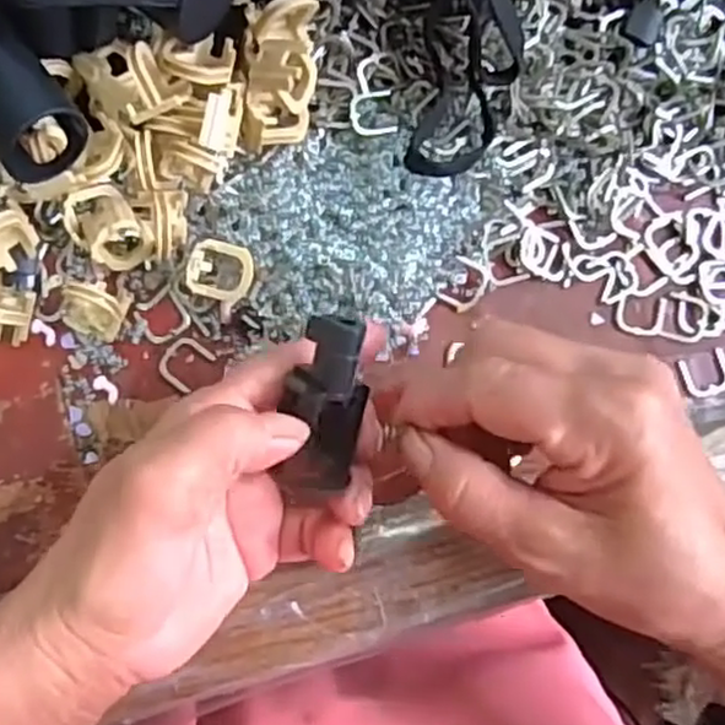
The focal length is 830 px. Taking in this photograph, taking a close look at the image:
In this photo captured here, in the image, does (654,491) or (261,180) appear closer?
(654,491)

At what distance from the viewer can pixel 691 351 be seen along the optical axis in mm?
351

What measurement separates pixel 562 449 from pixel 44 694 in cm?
15.3

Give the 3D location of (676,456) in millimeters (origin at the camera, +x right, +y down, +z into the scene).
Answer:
(80, 25, 229)

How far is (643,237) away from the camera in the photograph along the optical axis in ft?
1.152

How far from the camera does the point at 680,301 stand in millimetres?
352

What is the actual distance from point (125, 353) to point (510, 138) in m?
0.172

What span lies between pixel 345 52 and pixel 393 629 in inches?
8.68

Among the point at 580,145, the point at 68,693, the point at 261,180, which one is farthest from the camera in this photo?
the point at 580,145

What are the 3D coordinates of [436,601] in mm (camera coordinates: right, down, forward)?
(25, 88, 310)

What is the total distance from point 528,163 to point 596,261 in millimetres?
48

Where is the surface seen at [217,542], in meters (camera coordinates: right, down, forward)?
(-0.046, 0.056, 0.253)

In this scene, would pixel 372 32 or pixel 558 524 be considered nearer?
pixel 558 524

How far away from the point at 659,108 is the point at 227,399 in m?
0.215

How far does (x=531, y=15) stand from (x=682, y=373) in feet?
0.507

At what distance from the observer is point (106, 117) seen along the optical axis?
0.291 metres

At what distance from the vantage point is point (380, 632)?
305 mm

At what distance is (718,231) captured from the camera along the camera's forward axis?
0.357m

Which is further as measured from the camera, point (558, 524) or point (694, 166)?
point (694, 166)

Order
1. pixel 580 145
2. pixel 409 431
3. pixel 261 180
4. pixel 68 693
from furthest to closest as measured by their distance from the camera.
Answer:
pixel 580 145
pixel 261 180
pixel 409 431
pixel 68 693

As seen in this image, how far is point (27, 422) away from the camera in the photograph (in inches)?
11.94

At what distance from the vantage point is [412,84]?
330 millimetres

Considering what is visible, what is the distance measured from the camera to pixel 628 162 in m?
0.346
